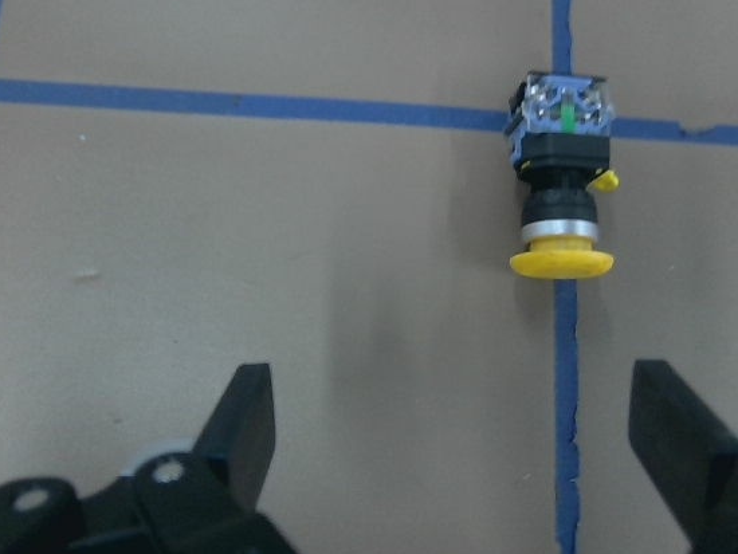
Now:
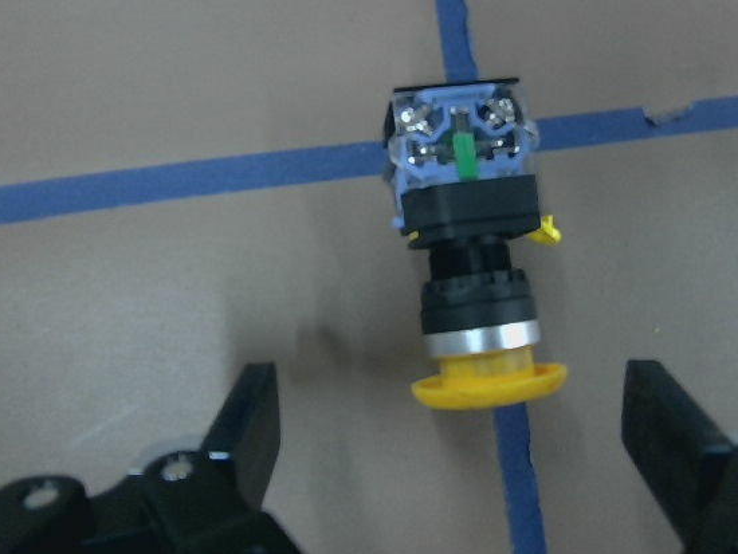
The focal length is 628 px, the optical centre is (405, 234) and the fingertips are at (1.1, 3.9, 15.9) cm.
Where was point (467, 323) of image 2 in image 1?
[556, 216]
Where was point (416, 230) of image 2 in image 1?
[529, 159]
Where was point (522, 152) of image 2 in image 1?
[602, 123]
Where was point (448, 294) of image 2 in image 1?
[546, 198]
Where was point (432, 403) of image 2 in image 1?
[523, 267]
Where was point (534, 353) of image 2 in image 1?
[593, 246]
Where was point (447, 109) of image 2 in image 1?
[560, 89]
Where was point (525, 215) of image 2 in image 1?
[600, 159]
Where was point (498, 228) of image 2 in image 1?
[582, 164]
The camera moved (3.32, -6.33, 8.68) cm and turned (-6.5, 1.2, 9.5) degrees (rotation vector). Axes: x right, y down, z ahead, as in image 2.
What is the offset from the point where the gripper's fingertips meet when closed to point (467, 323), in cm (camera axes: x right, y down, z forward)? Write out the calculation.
In image 1: (556, 216)
Lens distortion: small
Without the rotation = (556, 216) rotated by (6.5, -1.2, -9.5) degrees = (533, 121)
Shift in y = 121 - 323 = -202 px
Pixels from centre = 121 - 234 = -113 px
Depth = (focal length * move down - pixels from centre * move ahead) / shift = (628 * (-6.33) - (-113) * 8.68) / (-202) = (-3975.24 - (-980.84)) / (-202) = -2994.4 / (-202) = 14.8 cm
Right of the camera = (x - centre x) * depth / focal length = (467 - 405) * 14.8 / 628 = 1.5 cm
Down from the camera = (y - centre y) * depth / focal length = (323 - 234) * 14.8 / 628 = 2.1 cm
Offset = (right, down, depth) - fingertips = (1.5, 2.1, 14.8) - (1.1, 3.9, 15.9) = (0.4, -1.8, -1.1) cm
Between the fingers? no
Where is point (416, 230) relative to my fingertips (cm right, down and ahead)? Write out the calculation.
In image 1: (529, 159)
Lens distortion: small
Without the rotation = (529, 159) rotated by (6.5, -1.2, -9.5) degrees = (498, 67)
Shift in y = 67 - 230 = -163 px
Pixels from centre = 67 - 234 = -167 px
Depth = (focal length * move down - pixels from centre * move ahead) / shift = (628 * (-6.33) - (-167) * 8.68) / (-163) = (-3975.24 - (-1449.56)) / (-163) = -2525.68 / (-163) = 15.5 cm
Right of the camera = (x - centre x) * depth / focal length = (416 - 405) * 15.5 / 628 = 0.3 cm
Down from the camera = (y - centre y) * depth / focal length = (230 - 234) * 15.5 / 628 = -0.1 cm
Offset = (right, down, depth) - fingertips = (0.3, -0.1, 15.5) - (1.1, 3.9, 15.9) = (-0.8, -4.0, -0.4) cm
Between the fingers? no
